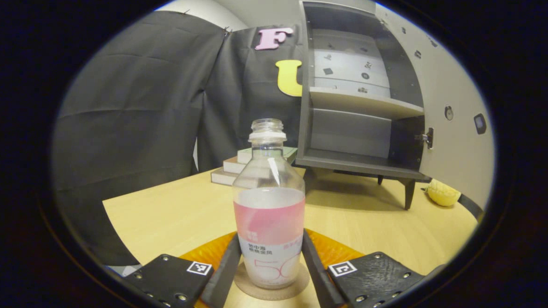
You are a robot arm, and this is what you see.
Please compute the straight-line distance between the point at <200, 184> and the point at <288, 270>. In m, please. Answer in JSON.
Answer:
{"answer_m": 0.510}
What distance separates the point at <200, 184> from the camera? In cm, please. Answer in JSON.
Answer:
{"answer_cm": 51.2}
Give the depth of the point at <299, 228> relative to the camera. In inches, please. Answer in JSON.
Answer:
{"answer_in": 4.2}
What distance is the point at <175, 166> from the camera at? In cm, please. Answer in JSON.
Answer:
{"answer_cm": 84.4}
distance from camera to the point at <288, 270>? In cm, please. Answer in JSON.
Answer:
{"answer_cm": 9.7}
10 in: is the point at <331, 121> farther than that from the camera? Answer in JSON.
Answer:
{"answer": true}
